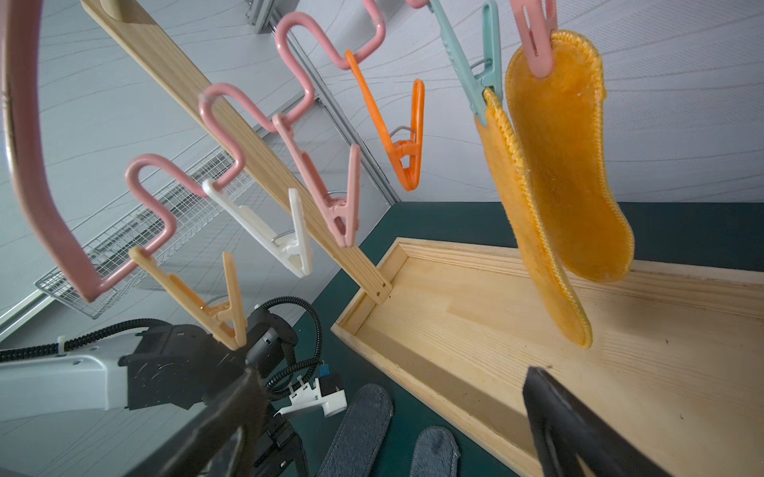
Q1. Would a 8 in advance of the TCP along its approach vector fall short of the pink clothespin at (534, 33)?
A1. nope

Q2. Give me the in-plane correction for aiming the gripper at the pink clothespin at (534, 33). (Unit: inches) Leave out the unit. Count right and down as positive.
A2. (3.1, -4.5)

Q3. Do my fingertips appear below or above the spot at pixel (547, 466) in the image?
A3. above

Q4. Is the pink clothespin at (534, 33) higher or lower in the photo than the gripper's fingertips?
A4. higher

